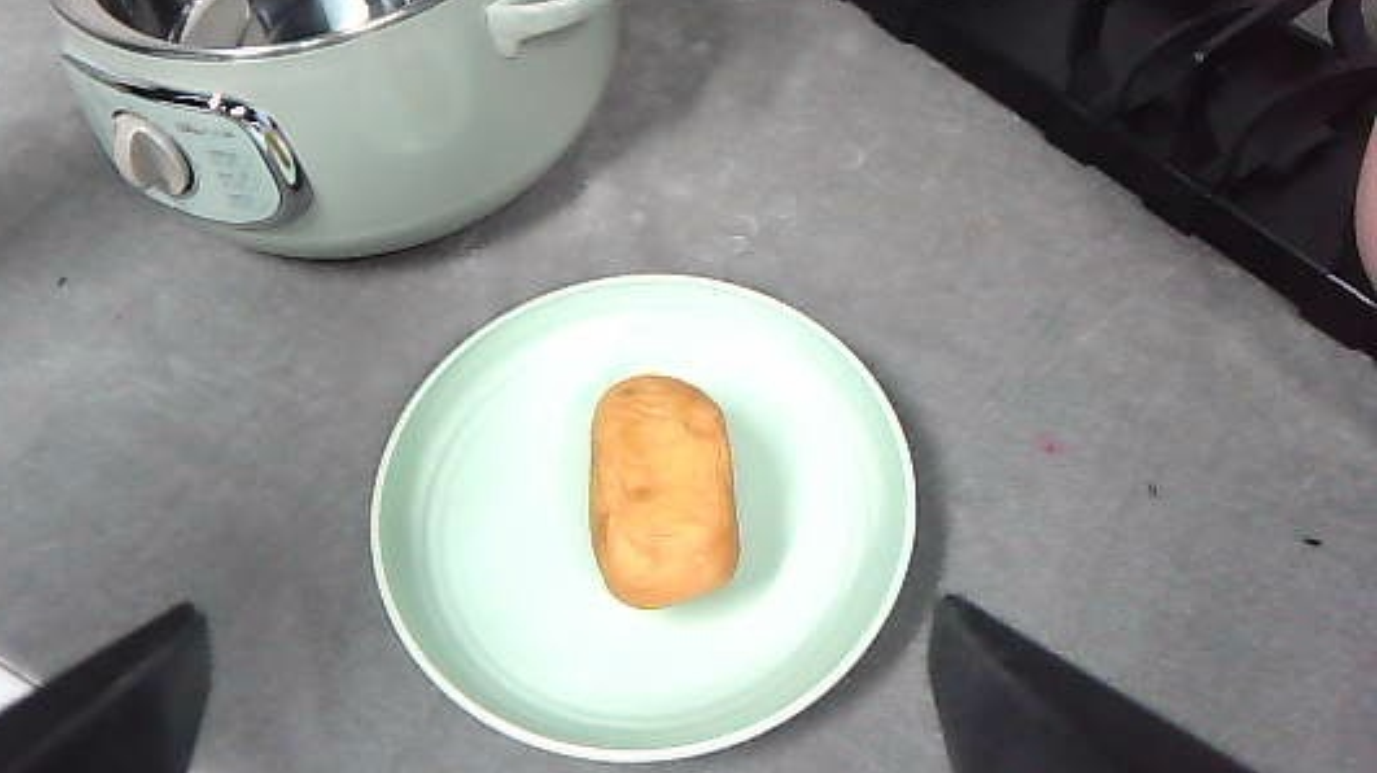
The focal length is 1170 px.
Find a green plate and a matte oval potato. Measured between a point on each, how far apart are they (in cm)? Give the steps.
Green plate: pixel (504, 608), depth ≈ 43.1 cm
Matte oval potato: pixel (659, 496), depth ≈ 39.4 cm
Difference across the image ≈ 7.1 cm
Depth difference = 43.1 − 39.4 = 3.7 cm
Straight-line distance = √(difference across the image² + depth difference²) = √(7.1² + 3.7²) = 8.0 cm
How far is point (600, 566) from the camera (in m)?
0.41
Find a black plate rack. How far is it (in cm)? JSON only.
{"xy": [1207, 133], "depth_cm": 47.6}
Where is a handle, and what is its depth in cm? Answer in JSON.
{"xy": [514, 22], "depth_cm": 45.4}
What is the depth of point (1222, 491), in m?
0.42
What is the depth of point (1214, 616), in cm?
40.0
